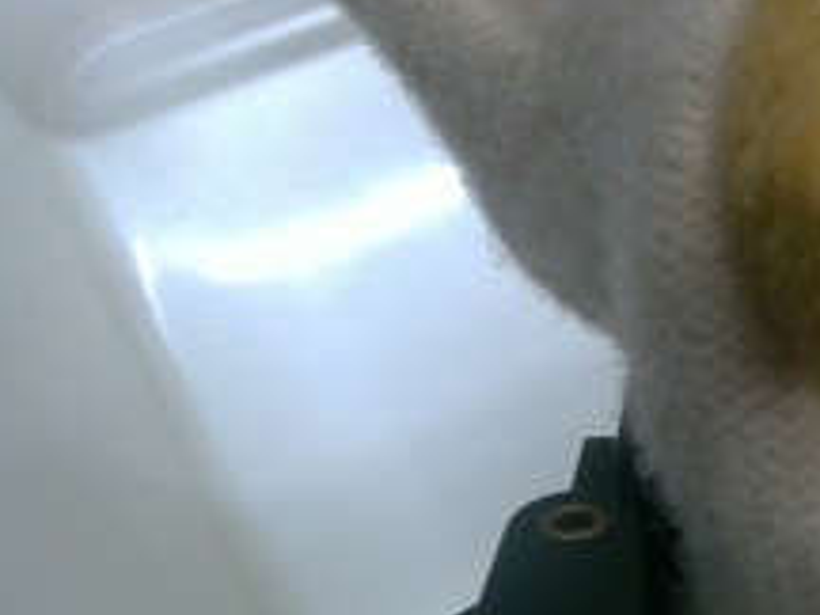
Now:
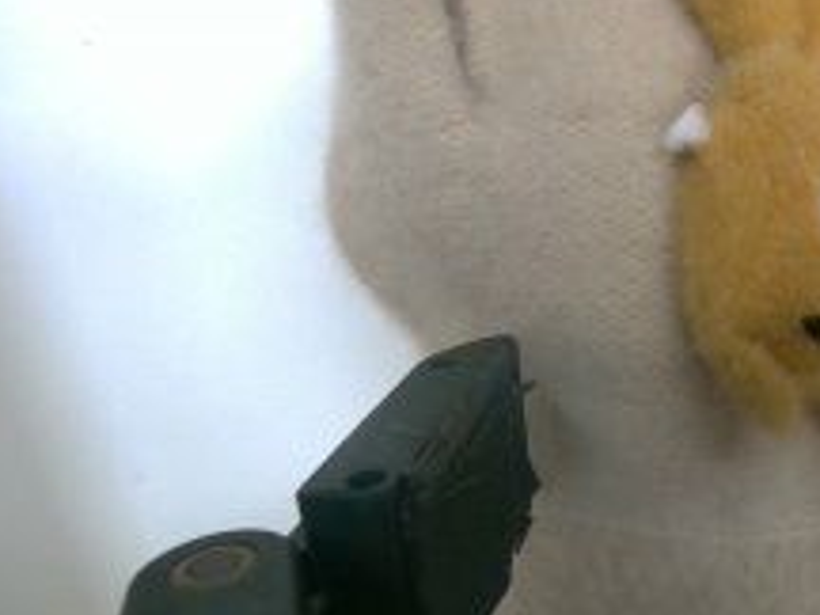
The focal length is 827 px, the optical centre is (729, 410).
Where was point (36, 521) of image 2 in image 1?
[245, 614]
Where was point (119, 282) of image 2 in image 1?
[271, 466]
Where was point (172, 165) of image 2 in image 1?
[290, 396]
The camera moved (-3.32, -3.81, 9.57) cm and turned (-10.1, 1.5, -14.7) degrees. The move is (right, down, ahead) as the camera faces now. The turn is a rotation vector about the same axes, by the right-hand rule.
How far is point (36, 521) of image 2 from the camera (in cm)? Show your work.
Same point in image 1: (245, 614)
Lens distortion: too large to triangulate
Estimated depth ≈ 13.3 cm
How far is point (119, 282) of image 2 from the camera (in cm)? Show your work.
Same point in image 1: (271, 466)
Lens distortion: small
Corrected for the turn = (271, 466) rotated by (10.1, -1.5, 14.7) degrees = (254, 196)
Parallax in x = 254 - 119 = 135 px
Pixels from centre = 254 - 729 = -475 px
Depth = (focal length × move right - pixels from centre × move ahead) / parallax = (827 × (-3.32) - (-475) × 9.57) / 135 = (-2745.64 - (-4545.75)) / 135 = 1800.11 / 135 = 13.3 cm
